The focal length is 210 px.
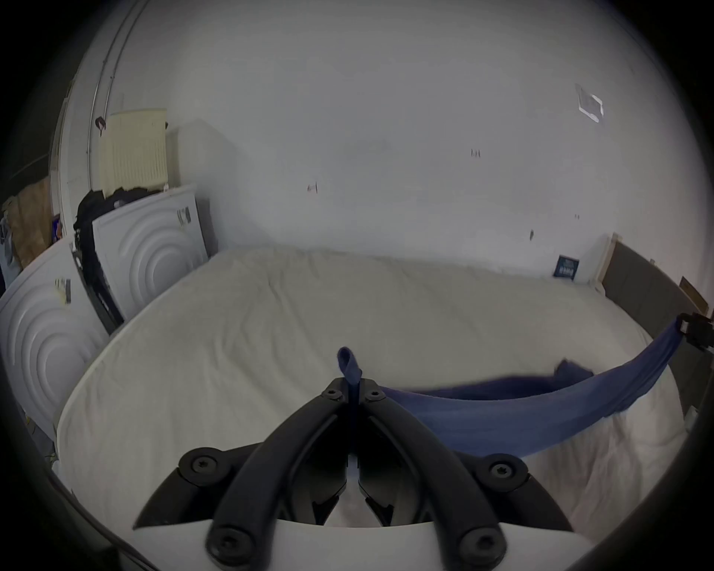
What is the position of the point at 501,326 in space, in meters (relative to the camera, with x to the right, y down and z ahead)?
(0.373, 0.104, 0.461)

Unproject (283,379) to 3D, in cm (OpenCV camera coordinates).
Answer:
(-12.6, 16.0, 32.9)

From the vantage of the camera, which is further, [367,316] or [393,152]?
[393,152]

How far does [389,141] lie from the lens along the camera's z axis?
2.203 feet

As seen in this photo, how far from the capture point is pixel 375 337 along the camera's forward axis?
0.434m

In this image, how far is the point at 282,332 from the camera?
1.413ft

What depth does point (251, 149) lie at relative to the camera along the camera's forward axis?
2.484 ft

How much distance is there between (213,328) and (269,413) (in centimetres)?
26.8

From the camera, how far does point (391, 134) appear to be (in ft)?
2.148

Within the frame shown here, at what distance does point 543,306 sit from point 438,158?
65.1 centimetres

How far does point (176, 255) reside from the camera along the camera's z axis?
0.732 meters

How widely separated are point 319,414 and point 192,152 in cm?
139.7

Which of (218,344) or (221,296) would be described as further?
(221,296)

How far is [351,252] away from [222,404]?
30.06 inches

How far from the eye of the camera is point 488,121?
0.542 metres

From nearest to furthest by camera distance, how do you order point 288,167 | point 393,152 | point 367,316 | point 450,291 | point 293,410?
point 293,410, point 367,316, point 450,291, point 393,152, point 288,167

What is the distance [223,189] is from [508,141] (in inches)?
52.04

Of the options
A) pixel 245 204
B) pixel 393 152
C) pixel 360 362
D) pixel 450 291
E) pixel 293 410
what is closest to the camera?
pixel 293 410

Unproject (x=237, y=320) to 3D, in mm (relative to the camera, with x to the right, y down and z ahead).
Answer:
(-287, 80, 452)

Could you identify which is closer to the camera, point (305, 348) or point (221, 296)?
point (305, 348)

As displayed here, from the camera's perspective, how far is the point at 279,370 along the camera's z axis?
0.344 m

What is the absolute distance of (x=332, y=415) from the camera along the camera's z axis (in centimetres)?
7.4

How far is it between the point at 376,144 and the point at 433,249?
0.487 m
